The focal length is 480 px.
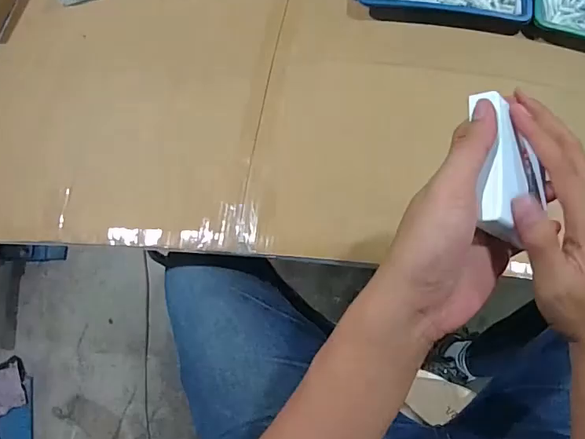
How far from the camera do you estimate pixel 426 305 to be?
263mm

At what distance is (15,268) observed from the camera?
54.81 inches

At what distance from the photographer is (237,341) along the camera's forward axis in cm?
53.0

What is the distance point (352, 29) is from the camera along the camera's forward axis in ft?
2.02

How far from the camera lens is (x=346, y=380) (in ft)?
0.92

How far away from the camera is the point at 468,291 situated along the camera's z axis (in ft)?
0.90

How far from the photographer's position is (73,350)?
1339 millimetres

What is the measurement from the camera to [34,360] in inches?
53.29

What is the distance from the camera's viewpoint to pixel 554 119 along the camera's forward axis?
0.29 meters
